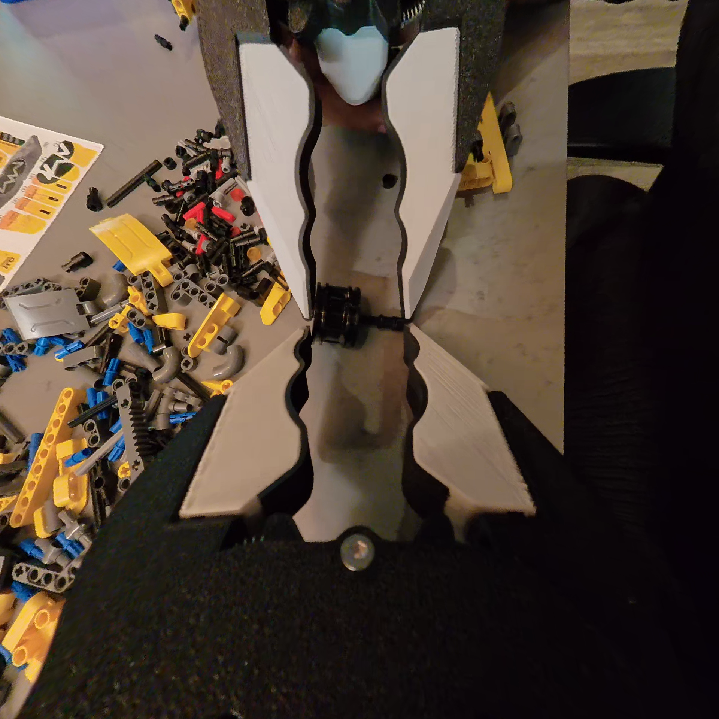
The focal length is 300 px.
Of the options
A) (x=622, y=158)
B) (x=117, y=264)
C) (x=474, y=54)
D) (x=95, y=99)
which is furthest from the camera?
(x=622, y=158)

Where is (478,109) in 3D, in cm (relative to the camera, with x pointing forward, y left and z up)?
(10.5, -4.2, 8.7)

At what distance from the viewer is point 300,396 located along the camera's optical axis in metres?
0.105

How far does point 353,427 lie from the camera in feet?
0.492

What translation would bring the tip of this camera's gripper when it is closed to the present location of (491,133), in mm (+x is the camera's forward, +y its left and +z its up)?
(21, -76, 116)

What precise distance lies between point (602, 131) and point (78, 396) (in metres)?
0.444

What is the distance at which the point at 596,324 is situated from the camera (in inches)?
6.09

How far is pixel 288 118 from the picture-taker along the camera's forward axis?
112 mm

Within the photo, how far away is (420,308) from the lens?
0.528 ft

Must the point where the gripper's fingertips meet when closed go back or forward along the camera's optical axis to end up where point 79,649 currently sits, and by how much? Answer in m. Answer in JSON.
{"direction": "back", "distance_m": 0.108}

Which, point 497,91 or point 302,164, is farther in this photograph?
point 497,91

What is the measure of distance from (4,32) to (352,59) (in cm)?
42.0

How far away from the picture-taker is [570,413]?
0.147 meters

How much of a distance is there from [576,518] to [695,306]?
133mm

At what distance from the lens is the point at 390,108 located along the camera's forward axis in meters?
0.107

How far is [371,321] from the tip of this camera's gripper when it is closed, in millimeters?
8

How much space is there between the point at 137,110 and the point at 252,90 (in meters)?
0.204

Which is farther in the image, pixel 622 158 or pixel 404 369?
pixel 622 158

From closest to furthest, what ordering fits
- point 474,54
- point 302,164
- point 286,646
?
point 286,646 → point 474,54 → point 302,164

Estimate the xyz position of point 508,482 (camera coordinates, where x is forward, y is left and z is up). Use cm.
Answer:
(6.8, -3.3, -2.8)

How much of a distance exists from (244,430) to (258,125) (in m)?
0.113

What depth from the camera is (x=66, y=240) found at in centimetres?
20.8

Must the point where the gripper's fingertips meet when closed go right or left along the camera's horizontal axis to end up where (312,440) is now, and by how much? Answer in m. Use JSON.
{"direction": "left", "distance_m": 0.023}

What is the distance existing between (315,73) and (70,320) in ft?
0.618

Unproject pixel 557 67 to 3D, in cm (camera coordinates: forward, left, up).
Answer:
(18.9, -12.4, 18.3)

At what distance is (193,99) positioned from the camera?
22.7 centimetres

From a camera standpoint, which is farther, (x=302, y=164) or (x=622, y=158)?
(x=622, y=158)
